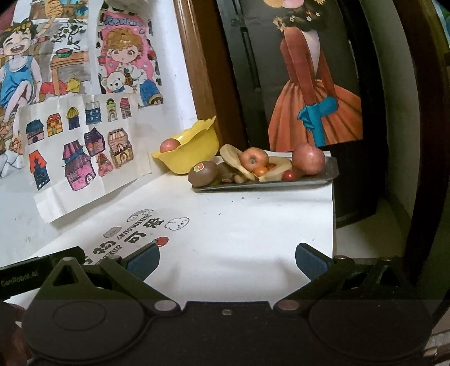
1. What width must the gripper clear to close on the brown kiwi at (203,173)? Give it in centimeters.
roughly 6.7 centimeters
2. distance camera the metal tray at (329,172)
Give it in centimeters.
I'd estimate 36.2 centimeters.
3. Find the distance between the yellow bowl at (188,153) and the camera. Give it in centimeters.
The depth is 54.0 centimeters.
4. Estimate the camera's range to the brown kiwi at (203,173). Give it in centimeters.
Estimated at 41.5 centimeters.
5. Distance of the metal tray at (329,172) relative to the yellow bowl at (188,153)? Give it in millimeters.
Around 348 millimeters.
